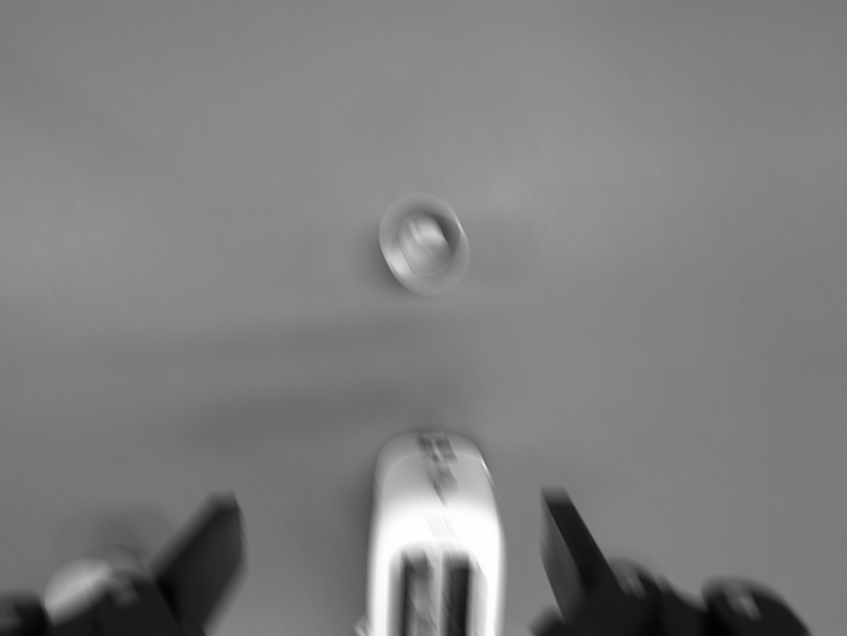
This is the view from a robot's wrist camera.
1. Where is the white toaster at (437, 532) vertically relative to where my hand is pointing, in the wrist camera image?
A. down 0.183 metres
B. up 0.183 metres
A
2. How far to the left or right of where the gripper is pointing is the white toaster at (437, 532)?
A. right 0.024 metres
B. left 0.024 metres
A
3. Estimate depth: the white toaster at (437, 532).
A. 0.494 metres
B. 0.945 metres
A
